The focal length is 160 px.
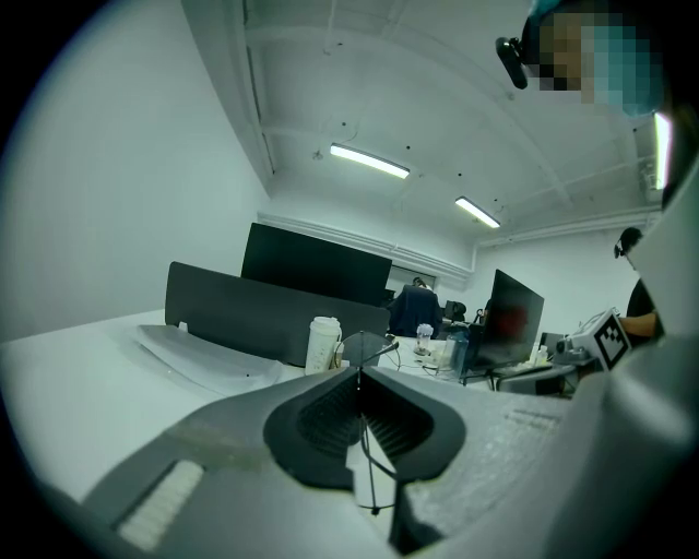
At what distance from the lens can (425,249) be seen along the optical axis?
11.426 ft

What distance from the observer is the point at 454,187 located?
2609mm

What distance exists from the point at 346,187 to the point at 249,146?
2.02 m

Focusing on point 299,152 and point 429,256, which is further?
point 429,256

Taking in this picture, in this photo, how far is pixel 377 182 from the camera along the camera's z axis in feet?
10.01

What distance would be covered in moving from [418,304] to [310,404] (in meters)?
1.41

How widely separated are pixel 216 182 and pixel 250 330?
2025 millimetres

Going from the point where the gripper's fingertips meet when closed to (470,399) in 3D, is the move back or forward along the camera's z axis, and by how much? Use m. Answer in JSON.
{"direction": "back", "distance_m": 0.056}

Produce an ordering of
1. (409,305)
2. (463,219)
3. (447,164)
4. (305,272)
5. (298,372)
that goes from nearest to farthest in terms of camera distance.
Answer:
1. (298,372)
2. (305,272)
3. (409,305)
4. (447,164)
5. (463,219)

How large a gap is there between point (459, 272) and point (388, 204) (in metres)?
2.32

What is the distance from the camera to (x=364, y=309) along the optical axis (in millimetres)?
531

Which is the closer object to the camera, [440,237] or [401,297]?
[401,297]

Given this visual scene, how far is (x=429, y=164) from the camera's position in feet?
7.58

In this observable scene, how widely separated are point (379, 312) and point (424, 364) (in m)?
0.45

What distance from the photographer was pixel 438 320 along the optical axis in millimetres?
1333

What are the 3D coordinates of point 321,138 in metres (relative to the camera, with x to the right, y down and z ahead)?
(-0.526, -2.428, 2.219)

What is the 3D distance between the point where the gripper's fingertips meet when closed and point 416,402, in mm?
53

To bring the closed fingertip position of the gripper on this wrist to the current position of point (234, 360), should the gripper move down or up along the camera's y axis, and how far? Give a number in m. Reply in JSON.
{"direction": "down", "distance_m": 0.150}

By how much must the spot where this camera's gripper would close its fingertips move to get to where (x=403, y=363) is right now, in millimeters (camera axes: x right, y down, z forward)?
(232, 329, 611)

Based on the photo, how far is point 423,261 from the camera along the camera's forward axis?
3.39 metres

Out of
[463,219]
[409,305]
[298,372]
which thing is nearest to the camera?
[298,372]

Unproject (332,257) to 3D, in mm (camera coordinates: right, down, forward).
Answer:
(-82, -102, 653)

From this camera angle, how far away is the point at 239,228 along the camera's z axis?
2.20 m

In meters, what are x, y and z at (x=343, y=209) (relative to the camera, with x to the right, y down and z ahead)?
(-0.197, -1.518, 3.225)

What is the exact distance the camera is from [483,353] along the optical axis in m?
0.46

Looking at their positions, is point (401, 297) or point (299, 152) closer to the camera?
point (401, 297)

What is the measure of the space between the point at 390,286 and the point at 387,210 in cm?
169.1
